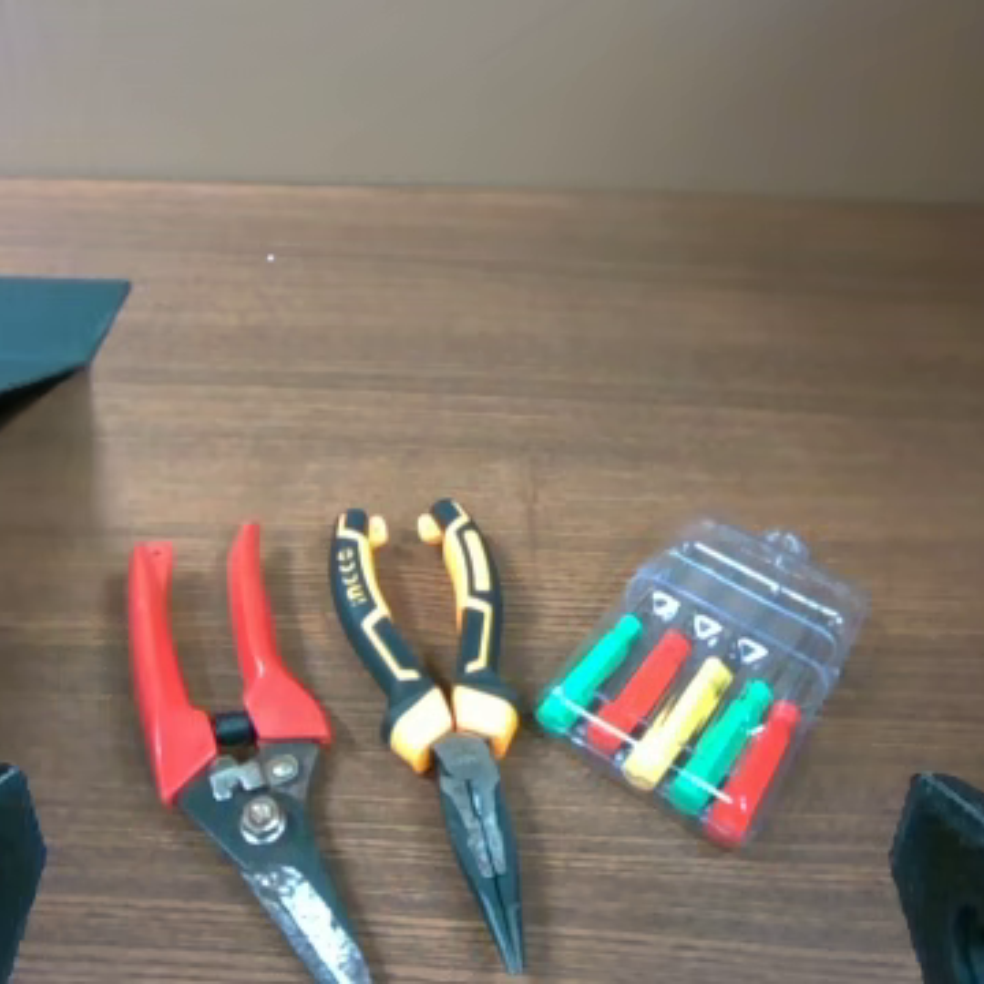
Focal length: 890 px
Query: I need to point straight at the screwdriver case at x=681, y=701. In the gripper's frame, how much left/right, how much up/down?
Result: right by 6.5 cm, down by 10.4 cm
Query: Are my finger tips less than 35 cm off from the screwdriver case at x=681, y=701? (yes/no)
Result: yes
